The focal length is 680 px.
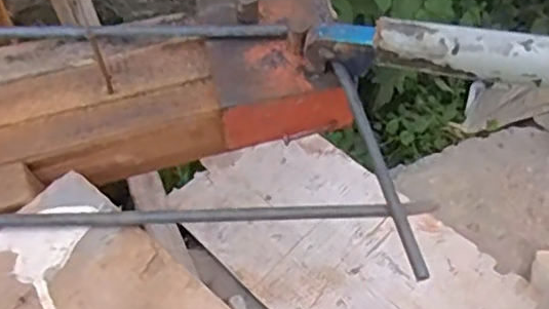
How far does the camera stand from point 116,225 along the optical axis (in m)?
0.389

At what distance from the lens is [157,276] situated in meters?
0.372

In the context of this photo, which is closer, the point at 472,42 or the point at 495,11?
the point at 472,42

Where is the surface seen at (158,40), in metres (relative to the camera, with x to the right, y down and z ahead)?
(-0.078, -0.077, 0.464)

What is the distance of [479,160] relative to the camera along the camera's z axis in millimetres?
1496

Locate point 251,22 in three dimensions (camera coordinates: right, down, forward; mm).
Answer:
(-15, -87, 450)

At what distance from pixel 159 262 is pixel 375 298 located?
1.032m

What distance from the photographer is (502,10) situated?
192.2cm

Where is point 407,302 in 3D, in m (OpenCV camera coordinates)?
(0.269, 0.298, 1.342)

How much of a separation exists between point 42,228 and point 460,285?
1106mm

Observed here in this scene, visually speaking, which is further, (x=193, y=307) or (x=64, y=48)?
(x=64, y=48)

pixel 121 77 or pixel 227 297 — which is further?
pixel 227 297

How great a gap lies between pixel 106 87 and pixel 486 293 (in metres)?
1.088

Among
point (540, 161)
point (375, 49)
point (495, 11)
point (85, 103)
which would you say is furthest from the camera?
point (495, 11)

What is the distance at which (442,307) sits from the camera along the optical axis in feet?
4.363

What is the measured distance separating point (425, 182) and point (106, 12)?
2.844ft

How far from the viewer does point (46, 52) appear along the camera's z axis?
46.1 centimetres

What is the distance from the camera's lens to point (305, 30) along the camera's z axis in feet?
1.406

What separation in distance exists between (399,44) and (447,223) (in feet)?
3.622

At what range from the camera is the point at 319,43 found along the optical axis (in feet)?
1.366

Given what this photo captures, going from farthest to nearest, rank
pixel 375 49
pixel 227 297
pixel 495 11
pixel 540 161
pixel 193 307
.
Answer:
pixel 495 11, pixel 540 161, pixel 227 297, pixel 375 49, pixel 193 307

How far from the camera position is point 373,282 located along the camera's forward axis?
136.8 cm
